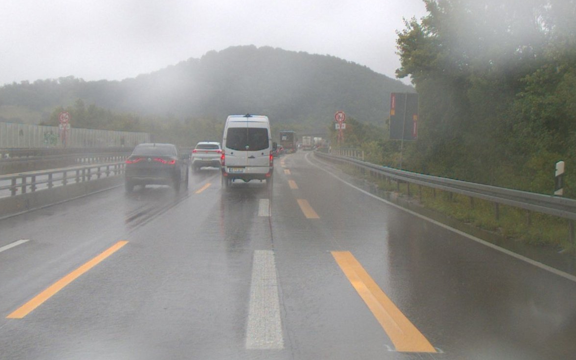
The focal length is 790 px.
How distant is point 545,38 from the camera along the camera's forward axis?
97.3 ft

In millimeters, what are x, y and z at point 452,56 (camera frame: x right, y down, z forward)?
(7357, -5270, 35201)

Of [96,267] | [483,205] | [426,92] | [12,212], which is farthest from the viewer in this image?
[426,92]

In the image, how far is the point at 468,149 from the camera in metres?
32.6

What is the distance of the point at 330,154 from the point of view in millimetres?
54194

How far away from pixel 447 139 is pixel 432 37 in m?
5.56

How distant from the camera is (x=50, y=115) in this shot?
51509 millimetres

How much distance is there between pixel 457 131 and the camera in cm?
3557

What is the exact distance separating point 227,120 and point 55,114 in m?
26.5

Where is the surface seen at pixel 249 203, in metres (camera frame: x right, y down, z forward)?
(-1.43, 0.80, 28.86)

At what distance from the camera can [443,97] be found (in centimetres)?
3624

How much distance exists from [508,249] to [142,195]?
48.3 ft

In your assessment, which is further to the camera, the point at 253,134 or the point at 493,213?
the point at 253,134

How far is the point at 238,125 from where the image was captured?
28.8 m

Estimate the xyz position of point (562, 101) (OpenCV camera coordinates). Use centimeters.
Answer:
(835, -229, 2409)

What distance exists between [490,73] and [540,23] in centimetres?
422

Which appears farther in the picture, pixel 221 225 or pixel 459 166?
pixel 459 166

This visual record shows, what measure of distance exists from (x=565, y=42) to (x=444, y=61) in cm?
817

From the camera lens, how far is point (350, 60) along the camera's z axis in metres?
53.6

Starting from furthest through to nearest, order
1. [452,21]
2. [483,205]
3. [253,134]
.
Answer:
1. [452,21]
2. [253,134]
3. [483,205]

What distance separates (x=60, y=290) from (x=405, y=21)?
33.9m

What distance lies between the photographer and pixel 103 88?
52237mm

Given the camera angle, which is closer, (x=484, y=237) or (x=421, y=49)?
(x=484, y=237)
